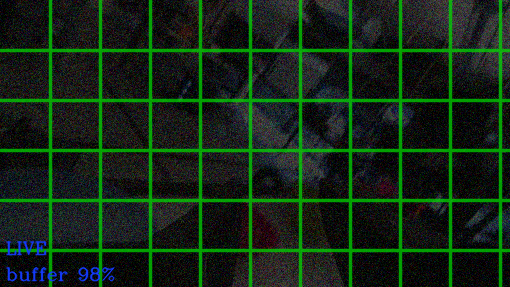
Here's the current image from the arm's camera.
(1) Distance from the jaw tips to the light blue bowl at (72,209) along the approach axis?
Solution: Roughly 14.8 cm ahead of the tips.
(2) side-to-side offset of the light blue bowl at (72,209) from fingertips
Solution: It's 21.8 cm left.
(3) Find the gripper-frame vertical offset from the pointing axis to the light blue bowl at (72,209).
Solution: 10.9 cm down in the wrist view.
